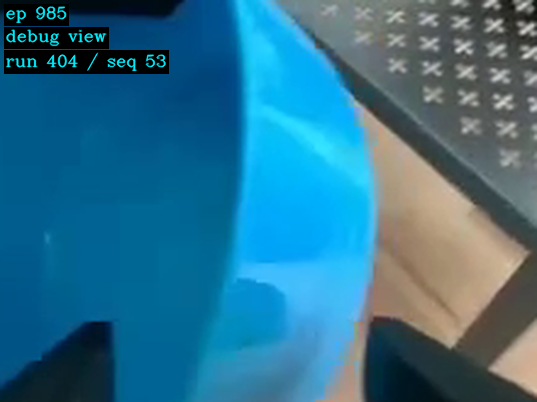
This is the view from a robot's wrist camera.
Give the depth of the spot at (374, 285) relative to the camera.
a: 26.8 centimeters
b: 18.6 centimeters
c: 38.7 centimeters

c: 38.7 centimeters

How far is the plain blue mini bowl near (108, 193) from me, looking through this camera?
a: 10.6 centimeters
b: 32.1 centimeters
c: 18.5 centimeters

c: 18.5 centimeters

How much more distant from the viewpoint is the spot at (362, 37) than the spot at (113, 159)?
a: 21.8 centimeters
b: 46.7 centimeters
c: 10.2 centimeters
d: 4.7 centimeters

c: 10.2 centimeters

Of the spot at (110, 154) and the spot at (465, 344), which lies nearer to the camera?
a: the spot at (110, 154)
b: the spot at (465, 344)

a: the spot at (110, 154)

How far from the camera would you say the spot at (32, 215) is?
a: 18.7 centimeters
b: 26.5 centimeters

a: 18.7 centimeters

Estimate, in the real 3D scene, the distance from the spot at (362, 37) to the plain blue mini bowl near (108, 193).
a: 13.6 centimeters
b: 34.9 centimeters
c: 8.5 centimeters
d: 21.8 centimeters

a: 13.6 centimeters

